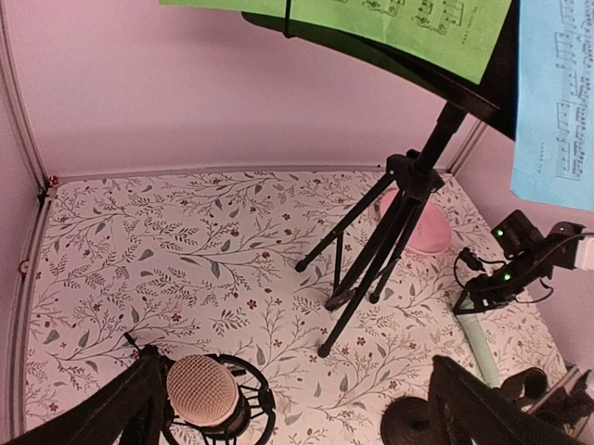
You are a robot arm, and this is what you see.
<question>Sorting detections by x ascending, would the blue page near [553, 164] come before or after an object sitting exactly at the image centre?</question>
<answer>after</answer>
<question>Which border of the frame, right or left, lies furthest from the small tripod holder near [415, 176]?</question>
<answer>left</answer>
